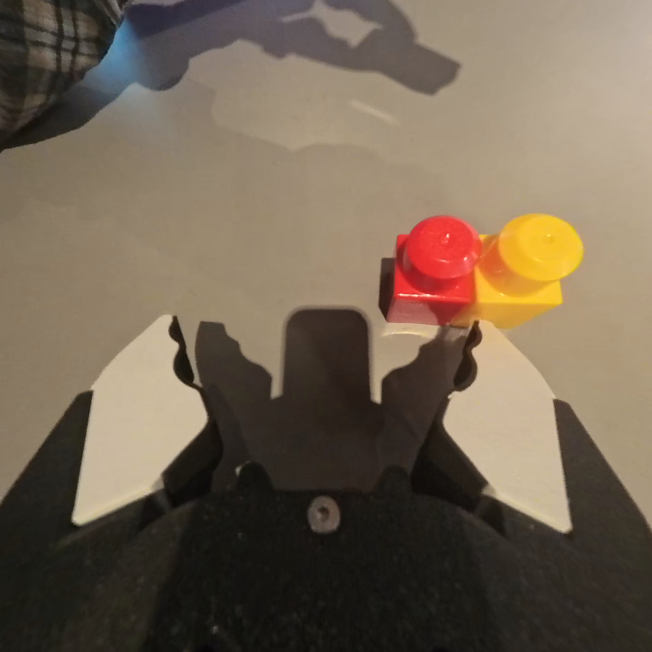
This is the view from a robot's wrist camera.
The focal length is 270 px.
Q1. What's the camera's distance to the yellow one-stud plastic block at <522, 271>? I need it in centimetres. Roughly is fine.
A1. Estimated at 10 centimetres.

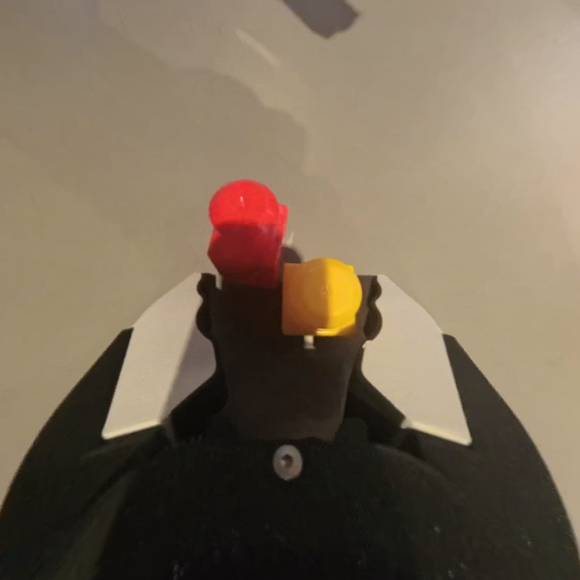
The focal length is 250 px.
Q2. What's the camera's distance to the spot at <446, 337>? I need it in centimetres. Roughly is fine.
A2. Estimated at 9 centimetres.

